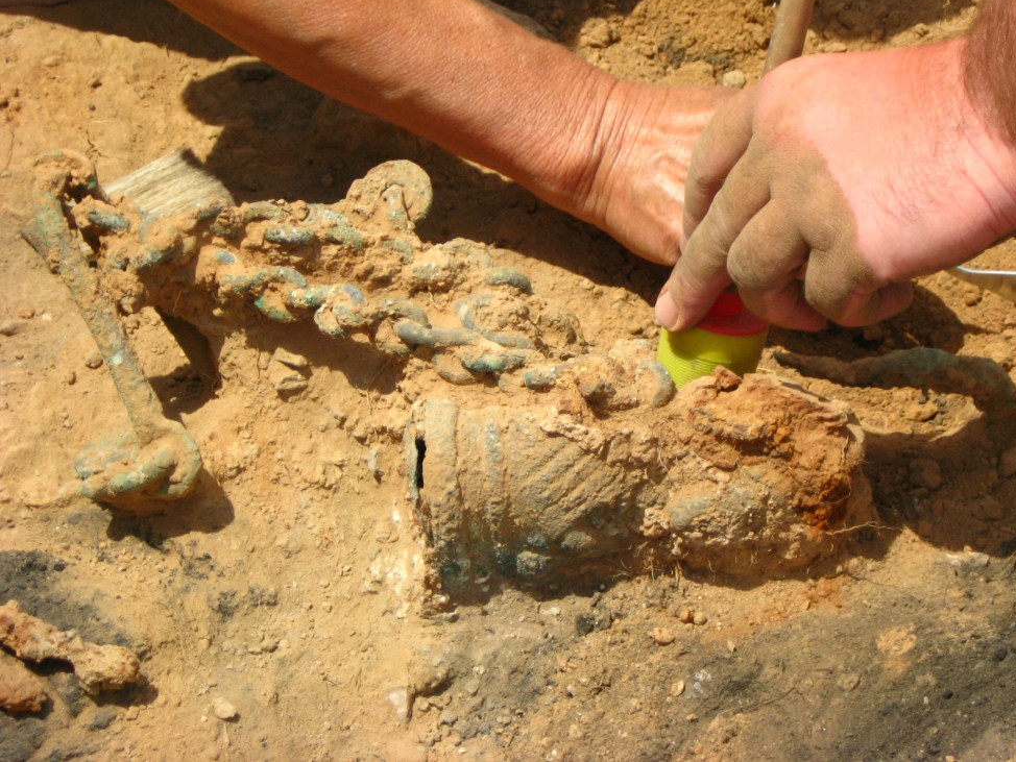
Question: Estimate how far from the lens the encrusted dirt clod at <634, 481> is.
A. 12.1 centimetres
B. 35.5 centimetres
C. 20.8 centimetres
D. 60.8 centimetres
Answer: D. 60.8 centimetres

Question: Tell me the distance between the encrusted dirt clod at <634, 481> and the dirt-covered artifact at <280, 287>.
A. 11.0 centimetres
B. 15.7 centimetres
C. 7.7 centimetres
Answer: B. 15.7 centimetres

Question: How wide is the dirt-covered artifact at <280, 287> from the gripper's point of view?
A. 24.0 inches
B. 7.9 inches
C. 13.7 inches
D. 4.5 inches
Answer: D. 4.5 inches

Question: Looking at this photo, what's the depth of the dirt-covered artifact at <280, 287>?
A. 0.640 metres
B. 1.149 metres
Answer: A. 0.640 metres

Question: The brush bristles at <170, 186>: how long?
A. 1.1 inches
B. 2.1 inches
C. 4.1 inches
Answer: B. 2.1 inches

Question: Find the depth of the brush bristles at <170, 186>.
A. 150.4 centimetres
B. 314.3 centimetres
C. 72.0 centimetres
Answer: C. 72.0 centimetres

